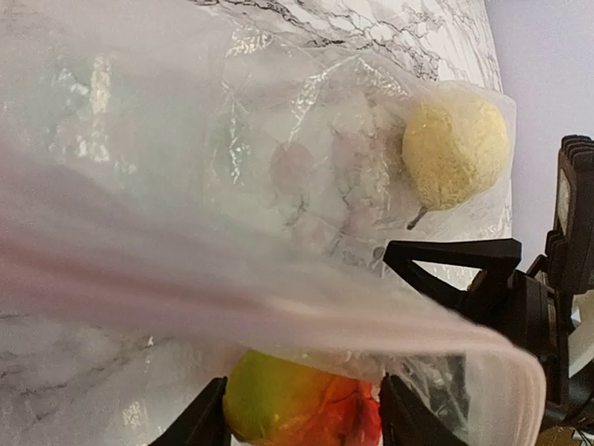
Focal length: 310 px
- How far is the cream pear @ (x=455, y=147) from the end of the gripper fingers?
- 0.159 metres
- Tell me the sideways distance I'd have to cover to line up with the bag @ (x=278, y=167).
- 0.012 metres left
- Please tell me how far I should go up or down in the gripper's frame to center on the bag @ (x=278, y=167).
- 0.057 metres up
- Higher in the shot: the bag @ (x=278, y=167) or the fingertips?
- the bag @ (x=278, y=167)
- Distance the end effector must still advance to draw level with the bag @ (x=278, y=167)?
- 0.069 metres
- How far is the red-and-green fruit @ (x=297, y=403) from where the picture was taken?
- 0.082 metres
